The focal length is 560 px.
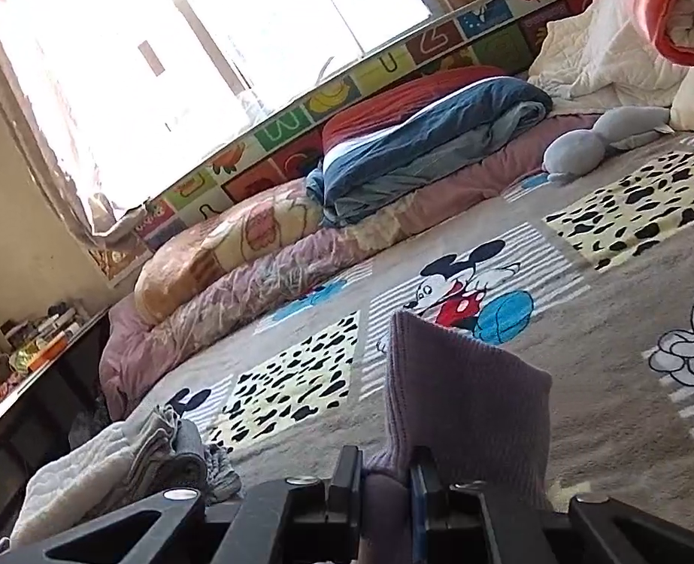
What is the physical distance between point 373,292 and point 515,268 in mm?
305

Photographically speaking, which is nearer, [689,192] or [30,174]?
[689,192]

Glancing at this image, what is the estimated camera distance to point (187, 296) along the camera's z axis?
1402mm

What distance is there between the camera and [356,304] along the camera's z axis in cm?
95.6

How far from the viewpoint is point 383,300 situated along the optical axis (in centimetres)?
90.0

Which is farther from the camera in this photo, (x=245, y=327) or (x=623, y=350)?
(x=245, y=327)

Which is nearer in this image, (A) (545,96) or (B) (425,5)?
(A) (545,96)

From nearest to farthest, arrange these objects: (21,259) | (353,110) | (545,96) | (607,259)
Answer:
(607,259) < (545,96) < (353,110) < (21,259)

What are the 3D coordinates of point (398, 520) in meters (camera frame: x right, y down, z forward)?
(0.010, 0.050, 0.111)

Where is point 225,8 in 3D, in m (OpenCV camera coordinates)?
(-0.397, -0.878, 1.616)

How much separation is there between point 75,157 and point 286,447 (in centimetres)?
140.2

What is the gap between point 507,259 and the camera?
76.2 cm

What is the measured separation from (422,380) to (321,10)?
5.631 feet

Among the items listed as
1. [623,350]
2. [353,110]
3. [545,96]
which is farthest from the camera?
[353,110]

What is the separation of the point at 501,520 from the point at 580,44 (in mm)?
1366

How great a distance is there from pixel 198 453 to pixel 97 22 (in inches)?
65.50

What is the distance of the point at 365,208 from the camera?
122.0 centimetres

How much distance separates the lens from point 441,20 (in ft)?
4.79

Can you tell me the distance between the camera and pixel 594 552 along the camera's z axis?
2.61 inches

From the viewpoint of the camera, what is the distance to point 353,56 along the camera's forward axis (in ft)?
5.37

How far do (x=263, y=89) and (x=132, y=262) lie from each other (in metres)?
0.70

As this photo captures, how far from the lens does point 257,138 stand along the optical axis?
1.62 metres

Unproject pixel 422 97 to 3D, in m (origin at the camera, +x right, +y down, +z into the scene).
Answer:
(0.190, -0.484, 1.400)
